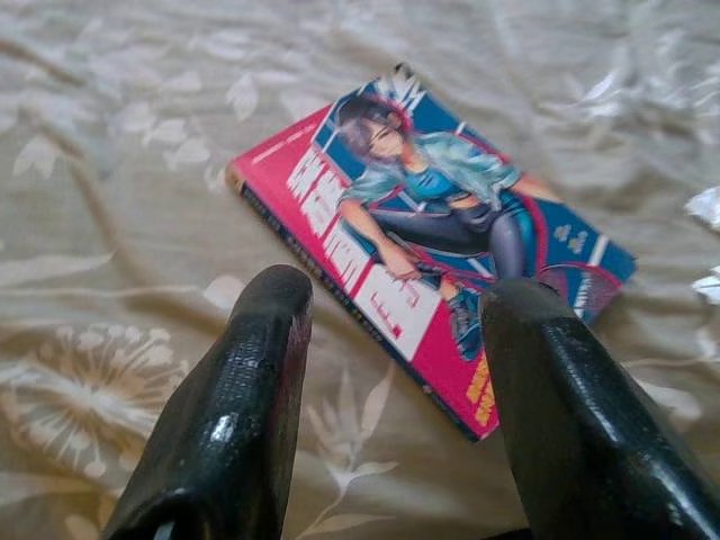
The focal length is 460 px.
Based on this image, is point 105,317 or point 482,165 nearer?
point 105,317

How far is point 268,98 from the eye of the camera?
30.0 centimetres

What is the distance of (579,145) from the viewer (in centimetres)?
32.6

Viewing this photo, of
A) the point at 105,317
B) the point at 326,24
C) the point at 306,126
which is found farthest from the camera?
the point at 326,24

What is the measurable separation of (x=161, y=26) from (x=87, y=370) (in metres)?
0.243

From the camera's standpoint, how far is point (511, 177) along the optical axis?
28.4cm

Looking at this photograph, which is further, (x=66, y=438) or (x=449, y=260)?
(x=449, y=260)

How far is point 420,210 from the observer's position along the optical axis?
264 mm

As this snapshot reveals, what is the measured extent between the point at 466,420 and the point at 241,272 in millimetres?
136

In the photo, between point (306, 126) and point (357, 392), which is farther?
point (306, 126)

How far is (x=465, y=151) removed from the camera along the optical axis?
0.290 meters

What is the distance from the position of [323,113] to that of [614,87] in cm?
24.7

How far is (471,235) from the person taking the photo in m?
0.261

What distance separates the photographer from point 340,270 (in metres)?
0.241

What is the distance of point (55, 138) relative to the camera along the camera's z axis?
260mm

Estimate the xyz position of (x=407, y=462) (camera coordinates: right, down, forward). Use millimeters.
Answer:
(22, 97, 228)

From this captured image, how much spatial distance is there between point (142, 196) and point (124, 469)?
0.467 feet

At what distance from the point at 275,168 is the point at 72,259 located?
0.117 metres

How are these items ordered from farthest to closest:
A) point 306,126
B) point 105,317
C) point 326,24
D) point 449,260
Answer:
point 326,24 > point 306,126 > point 449,260 > point 105,317

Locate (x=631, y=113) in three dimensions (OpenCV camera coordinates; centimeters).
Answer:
(20.9, -12.4, 35.0)

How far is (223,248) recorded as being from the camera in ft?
0.805

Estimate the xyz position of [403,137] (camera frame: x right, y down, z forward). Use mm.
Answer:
(24, -85, 288)
